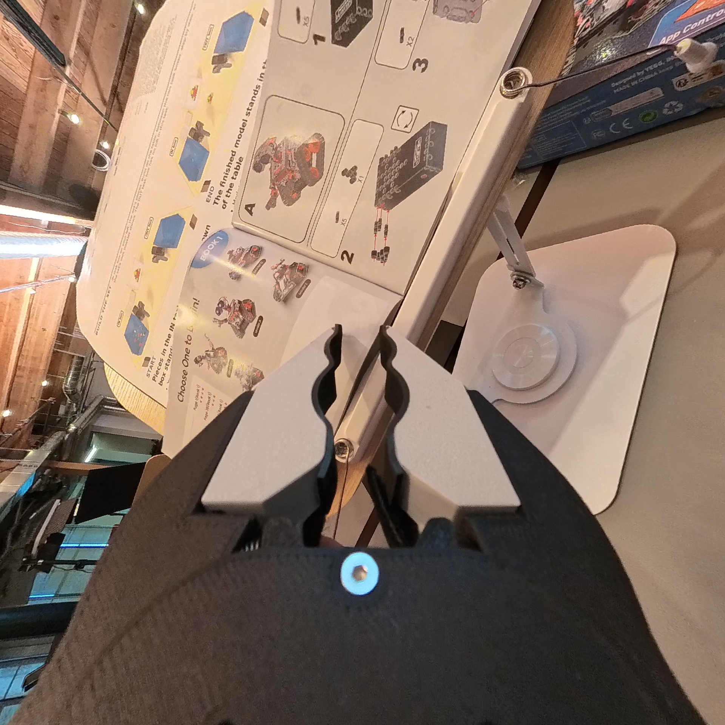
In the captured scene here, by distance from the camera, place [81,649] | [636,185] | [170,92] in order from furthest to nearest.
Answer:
[636,185] → [170,92] → [81,649]

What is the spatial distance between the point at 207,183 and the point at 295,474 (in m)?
0.219

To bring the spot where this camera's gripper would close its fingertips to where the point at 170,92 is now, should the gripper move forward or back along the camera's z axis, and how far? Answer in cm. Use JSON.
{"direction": "forward", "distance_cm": 7.0}

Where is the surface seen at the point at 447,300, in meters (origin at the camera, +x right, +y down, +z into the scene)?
(0.044, -0.033, 0.160)

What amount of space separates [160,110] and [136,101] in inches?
2.74

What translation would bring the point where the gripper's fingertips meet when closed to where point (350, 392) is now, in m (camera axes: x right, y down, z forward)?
(-0.006, 0.031, 0.005)

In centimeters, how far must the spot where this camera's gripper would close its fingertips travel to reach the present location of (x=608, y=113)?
29.6

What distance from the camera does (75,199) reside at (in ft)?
15.285

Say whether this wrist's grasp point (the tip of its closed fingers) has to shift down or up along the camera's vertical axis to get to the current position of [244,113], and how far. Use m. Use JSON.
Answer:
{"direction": "up", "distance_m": 0.144}

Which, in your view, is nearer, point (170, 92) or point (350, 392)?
point (350, 392)

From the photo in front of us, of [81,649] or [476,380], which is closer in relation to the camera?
[81,649]

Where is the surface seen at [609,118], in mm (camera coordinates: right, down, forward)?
(207, -205, 255)

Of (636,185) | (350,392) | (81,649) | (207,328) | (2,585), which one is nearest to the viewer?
(81,649)

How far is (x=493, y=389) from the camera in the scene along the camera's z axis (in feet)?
0.971

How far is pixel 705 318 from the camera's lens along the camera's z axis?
0.191m

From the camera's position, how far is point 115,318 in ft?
0.782

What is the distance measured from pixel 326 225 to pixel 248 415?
128 millimetres

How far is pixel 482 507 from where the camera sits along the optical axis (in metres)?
0.063

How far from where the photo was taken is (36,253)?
323.7 centimetres

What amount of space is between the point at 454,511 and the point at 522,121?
177mm

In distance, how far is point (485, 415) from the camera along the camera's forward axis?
8.5 centimetres

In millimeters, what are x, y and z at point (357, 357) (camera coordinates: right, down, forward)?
(-2, -3, 155)

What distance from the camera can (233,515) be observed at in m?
0.062

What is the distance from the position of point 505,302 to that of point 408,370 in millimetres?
259

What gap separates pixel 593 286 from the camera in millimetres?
249

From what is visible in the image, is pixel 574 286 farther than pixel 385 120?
Yes

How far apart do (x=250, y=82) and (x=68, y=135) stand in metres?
6.753
